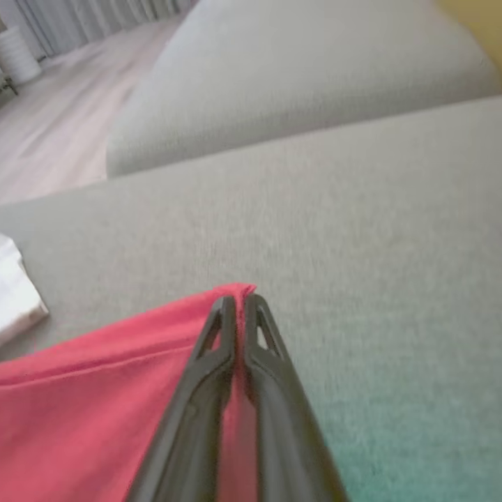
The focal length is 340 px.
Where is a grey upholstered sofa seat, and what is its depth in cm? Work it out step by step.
Location: (277, 68)
Opposite edges: (133, 93), (456, 24)
Apparent size = √((456 - 133)² + (93 - 24)²) = 330 px
Real size ≈ 48.8 cm
Distance = focal length × real size / apparent size = 340 × 48.8 / 330 = 50.3 cm
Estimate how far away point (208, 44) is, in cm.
60.3
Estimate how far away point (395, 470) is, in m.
0.118
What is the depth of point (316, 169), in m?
0.250
